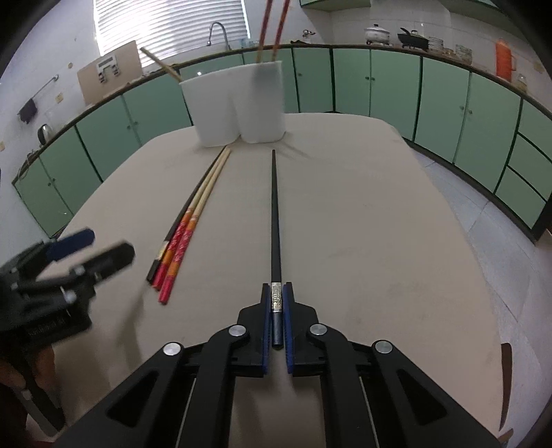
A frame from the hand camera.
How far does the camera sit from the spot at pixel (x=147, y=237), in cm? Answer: 18.5 cm
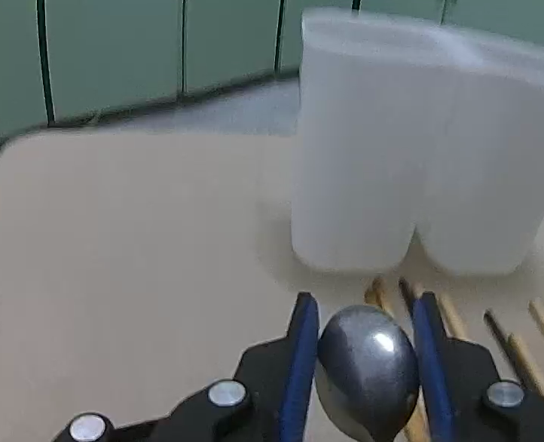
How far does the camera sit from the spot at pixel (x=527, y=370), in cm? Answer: 18.5 cm
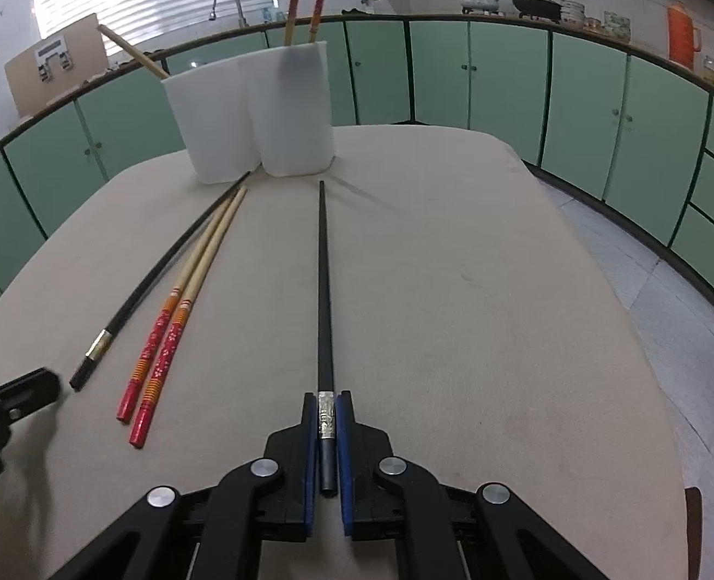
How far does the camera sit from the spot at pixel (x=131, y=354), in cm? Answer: 15.1 cm
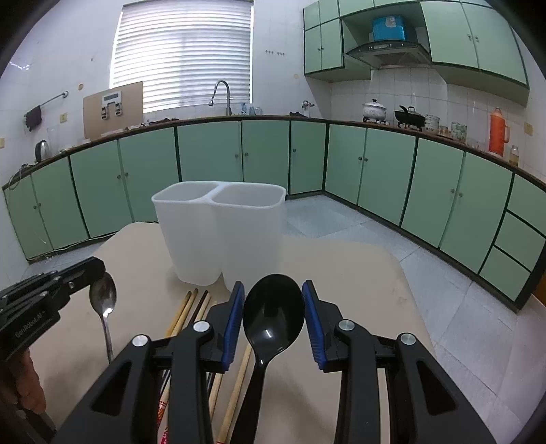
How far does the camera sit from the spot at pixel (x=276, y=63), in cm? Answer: 174.7 cm
